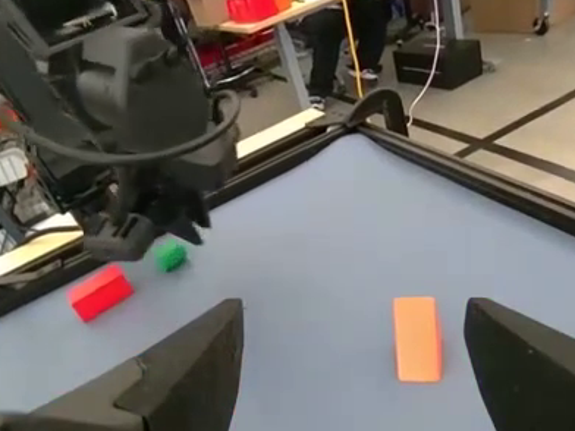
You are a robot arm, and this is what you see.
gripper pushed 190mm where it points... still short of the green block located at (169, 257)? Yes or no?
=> Yes.
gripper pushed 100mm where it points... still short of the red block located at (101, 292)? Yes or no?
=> Yes.
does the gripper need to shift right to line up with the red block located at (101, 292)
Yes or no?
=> No.
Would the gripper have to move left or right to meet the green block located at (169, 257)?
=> Measured against the claw, the green block located at (169, 257) lies left.
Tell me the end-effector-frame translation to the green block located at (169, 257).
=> Measured from the fingertips in the gripper frame, the green block located at (169, 257) lies 166mm to the left, 151mm down and 389mm forward.
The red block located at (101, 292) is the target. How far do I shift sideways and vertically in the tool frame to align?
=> Aligning the claw with the red block located at (101, 292) in the end effector's frame takes 226mm to the left and 172mm down.
